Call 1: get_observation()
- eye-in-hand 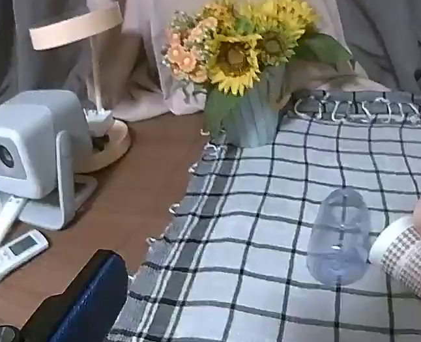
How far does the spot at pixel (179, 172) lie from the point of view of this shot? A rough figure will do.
Approx. 72cm
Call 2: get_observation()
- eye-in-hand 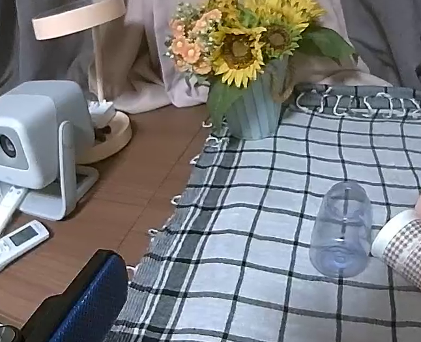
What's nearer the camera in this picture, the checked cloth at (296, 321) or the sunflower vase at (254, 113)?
The checked cloth
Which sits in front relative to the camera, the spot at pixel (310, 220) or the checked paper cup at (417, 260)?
The checked paper cup at (417, 260)
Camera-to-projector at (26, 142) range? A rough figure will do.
Approx. 52cm
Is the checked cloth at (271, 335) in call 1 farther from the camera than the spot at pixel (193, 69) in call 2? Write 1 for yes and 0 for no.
0
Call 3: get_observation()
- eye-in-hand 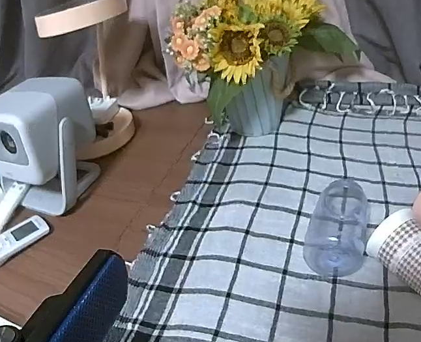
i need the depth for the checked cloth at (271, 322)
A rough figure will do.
Approx. 41cm
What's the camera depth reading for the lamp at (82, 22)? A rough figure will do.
Approx. 61cm
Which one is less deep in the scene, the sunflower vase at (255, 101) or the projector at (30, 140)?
The projector
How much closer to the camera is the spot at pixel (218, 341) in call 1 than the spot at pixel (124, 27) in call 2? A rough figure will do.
46cm
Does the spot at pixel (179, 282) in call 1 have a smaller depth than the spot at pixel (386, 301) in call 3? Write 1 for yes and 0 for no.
0
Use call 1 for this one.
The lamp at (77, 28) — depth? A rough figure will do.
Approx. 61cm
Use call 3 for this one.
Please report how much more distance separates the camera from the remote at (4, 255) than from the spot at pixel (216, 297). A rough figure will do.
Approx. 8cm
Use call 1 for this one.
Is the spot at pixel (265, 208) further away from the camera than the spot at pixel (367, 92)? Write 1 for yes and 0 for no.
0
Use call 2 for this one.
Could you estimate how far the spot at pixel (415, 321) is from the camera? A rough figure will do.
Approx. 37cm
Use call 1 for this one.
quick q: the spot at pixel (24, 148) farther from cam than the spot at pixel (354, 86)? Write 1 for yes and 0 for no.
0
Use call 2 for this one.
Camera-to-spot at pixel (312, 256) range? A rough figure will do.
Approx. 48cm
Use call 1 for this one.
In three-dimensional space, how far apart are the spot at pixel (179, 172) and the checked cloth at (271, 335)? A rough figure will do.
Approx. 38cm
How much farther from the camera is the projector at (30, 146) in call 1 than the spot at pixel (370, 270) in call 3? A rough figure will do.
9cm
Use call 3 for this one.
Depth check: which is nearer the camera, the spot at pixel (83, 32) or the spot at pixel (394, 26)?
The spot at pixel (394, 26)
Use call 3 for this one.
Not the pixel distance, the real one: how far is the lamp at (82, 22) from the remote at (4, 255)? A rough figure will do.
Approx. 38cm
